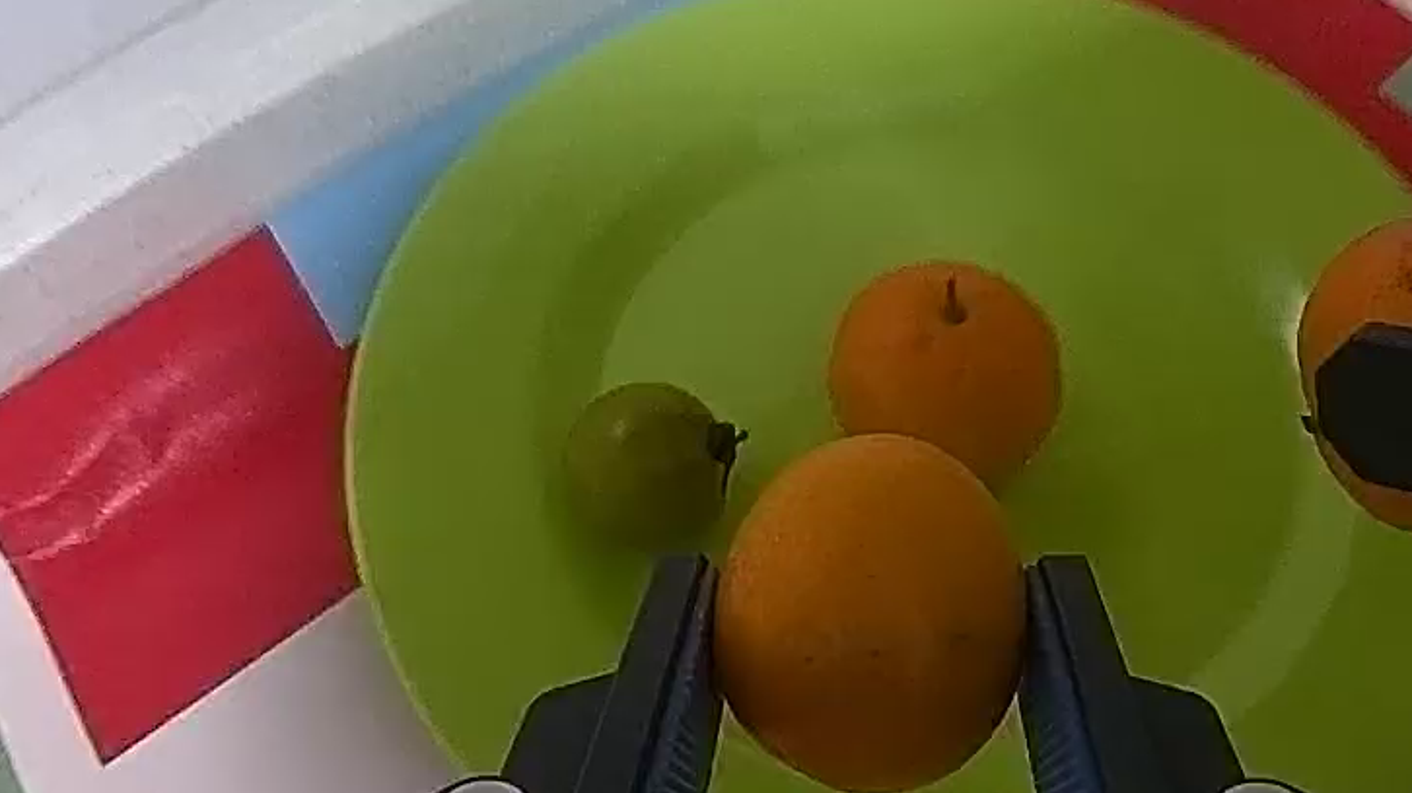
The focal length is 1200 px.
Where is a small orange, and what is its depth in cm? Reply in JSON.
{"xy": [866, 611], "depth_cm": 10.2}
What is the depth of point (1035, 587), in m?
0.114
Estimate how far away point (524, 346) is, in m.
0.212
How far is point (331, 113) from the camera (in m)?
0.223
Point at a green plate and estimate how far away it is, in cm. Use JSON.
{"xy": [683, 206], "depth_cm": 23.9}
